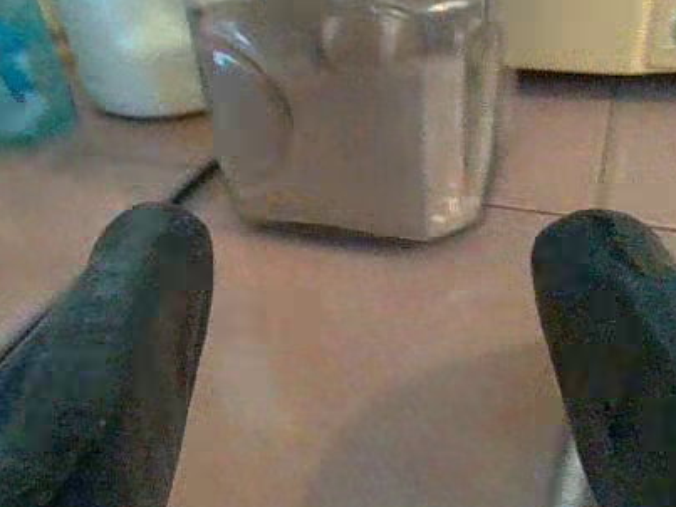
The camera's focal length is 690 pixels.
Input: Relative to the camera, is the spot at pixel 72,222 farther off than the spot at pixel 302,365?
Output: Yes.
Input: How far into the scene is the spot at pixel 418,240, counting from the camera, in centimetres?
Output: 28.0 centimeters.
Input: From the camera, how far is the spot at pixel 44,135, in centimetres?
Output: 37.5 centimeters.
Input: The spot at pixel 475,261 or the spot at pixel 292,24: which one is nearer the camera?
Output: The spot at pixel 292,24.
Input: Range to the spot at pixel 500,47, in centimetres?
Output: 23.5 centimeters.
